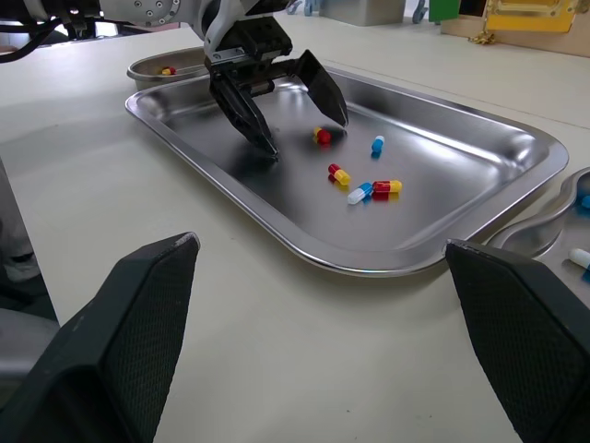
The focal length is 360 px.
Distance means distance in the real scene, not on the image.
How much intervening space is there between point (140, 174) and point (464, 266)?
0.241 meters

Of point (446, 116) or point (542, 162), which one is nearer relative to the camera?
point (542, 162)

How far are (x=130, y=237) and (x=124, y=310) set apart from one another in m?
0.164

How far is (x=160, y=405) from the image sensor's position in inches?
2.92

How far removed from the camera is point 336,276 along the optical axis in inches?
6.94

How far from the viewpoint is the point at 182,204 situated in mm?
235

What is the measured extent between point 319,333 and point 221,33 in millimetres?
225

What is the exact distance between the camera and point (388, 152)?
0.280 metres

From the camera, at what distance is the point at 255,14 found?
271 millimetres

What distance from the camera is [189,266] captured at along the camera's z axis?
9.5cm

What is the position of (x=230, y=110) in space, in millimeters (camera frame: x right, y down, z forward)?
(-51, -88, 280)

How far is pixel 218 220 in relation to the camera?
0.719 ft

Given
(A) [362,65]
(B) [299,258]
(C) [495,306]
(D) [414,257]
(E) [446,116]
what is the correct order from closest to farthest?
1. (C) [495,306]
2. (D) [414,257]
3. (B) [299,258]
4. (E) [446,116]
5. (A) [362,65]

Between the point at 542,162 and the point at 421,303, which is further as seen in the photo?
the point at 542,162

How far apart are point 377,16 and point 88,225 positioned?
2.487ft

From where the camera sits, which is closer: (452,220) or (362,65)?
(452,220)

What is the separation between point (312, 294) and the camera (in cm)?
16.9

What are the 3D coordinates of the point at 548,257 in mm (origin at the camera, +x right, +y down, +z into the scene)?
(130, 18, 182)

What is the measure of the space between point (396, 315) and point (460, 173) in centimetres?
14.2

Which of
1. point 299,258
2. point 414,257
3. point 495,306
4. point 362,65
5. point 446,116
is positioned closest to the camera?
point 495,306

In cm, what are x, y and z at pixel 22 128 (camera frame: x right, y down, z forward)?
(-26.3, -9.1, 34.4)

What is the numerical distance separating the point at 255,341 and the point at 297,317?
2.1 centimetres

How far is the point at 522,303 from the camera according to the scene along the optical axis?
0.069 metres
